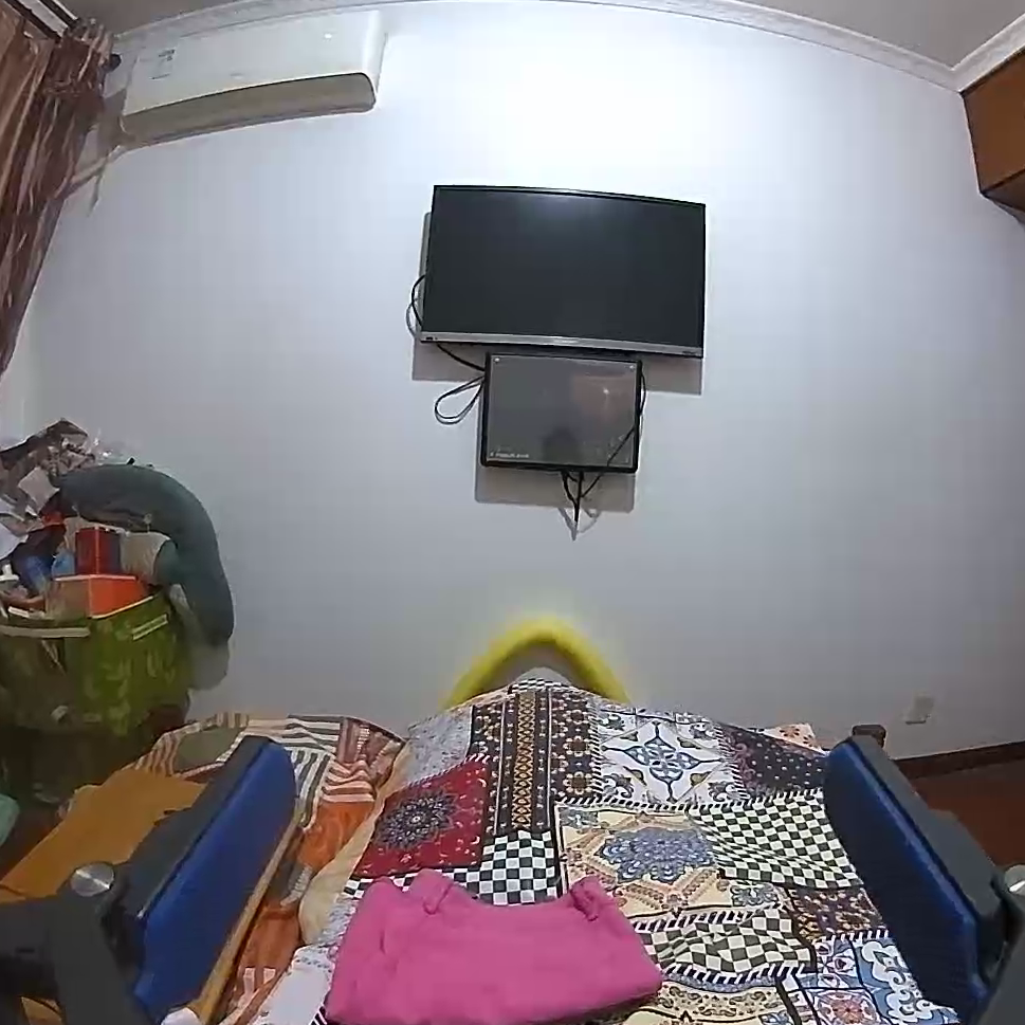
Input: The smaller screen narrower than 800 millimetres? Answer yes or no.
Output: yes
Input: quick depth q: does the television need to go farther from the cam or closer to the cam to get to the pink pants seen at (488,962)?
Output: closer
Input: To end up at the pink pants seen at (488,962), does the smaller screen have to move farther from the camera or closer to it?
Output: closer
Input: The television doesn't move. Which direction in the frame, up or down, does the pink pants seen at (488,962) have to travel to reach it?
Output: up
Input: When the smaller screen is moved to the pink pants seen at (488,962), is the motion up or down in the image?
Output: down
